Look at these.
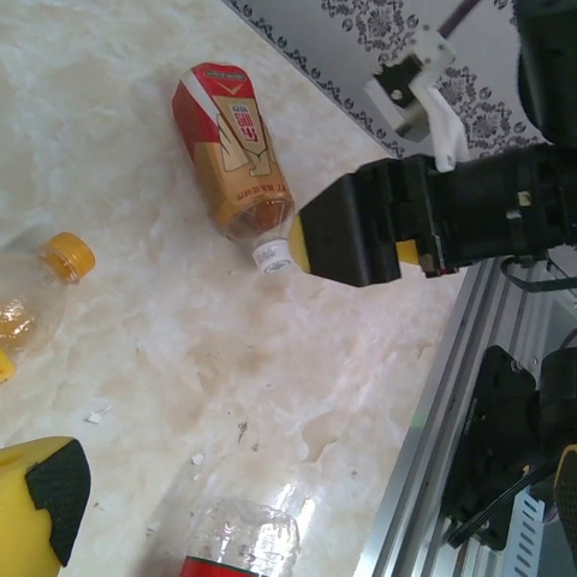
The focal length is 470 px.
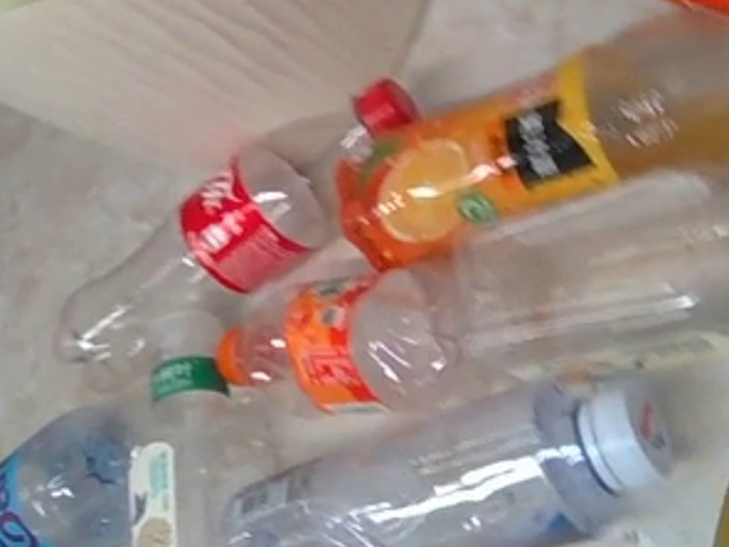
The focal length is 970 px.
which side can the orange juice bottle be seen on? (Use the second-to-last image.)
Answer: left
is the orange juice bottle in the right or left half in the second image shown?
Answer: right
